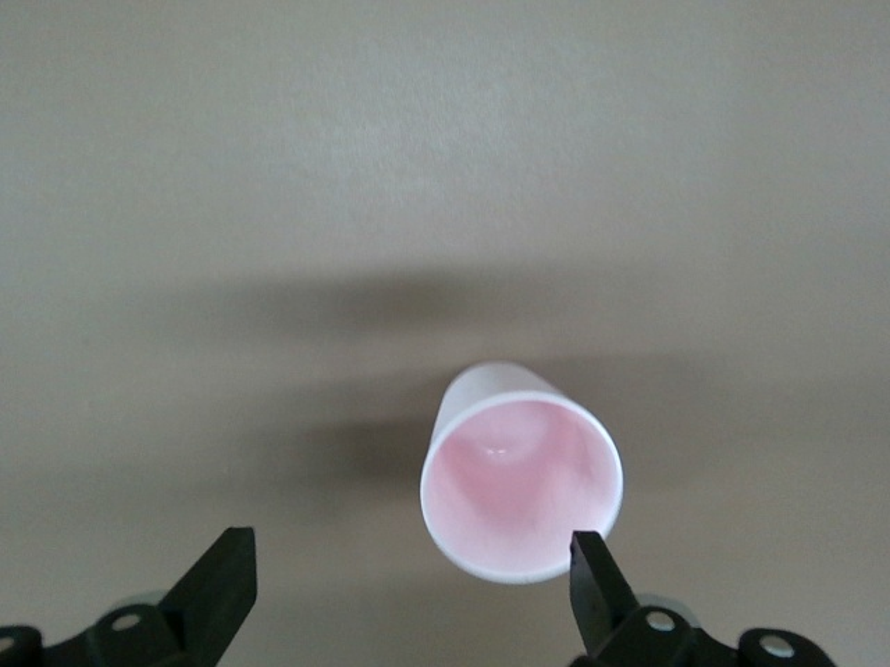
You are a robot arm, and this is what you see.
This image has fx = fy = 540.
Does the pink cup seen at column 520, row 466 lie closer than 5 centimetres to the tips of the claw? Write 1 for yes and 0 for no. 0
